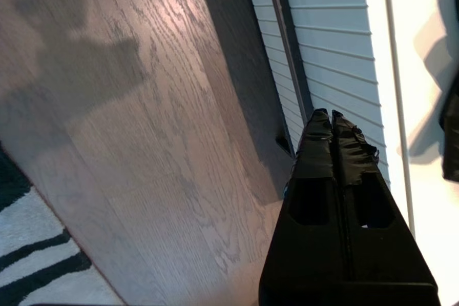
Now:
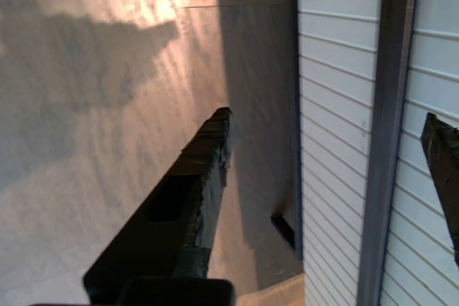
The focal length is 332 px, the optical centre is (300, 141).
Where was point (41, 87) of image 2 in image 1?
[104, 61]
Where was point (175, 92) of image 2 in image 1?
[186, 52]
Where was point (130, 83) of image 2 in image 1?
[155, 50]
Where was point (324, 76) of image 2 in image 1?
[265, 13]
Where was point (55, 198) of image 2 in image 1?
[125, 134]
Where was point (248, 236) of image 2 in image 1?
[261, 155]
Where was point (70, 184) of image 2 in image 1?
[133, 124]
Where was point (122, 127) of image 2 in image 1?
[156, 81]
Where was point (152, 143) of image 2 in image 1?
[178, 90]
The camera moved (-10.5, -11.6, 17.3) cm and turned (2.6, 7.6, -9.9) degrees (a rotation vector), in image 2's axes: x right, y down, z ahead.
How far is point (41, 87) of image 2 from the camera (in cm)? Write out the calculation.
Match in image 1: (104, 61)
Lens distortion: small
Corrected for the turn = (104, 61) rotated by (-2.6, -7.6, 9.9) degrees = (60, 31)
Disparity in y = 31 - 87 = -56 px
Pixels from centre = 31 - 141 = -110 px
Depth = (focal length × move down - pixels from centre × move ahead) / disparity = (332 × (-11.6) - (-110) × 17.3) / (-56) = (-3851.2 - (-1903)) / (-56) = -1948.2 / (-56) = 34.8 cm
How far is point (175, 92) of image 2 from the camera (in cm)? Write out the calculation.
Match in image 1: (186, 52)
Lens distortion: small
Corrected for the turn = (186, 52) rotated by (-2.6, -7.6, 9.9) degrees = (153, 41)
Disparity in y = 41 - 92 = -51 px
Pixels from centre = 41 - 141 = -100 px
Depth = (focal length × move down - pixels from centre × move ahead) / disparity = (332 × (-11.6) - (-100) × 17.3) / (-51) = (-3851.2 - (-1730)) / (-51) = -2121.2 / (-51) = 41.6 cm
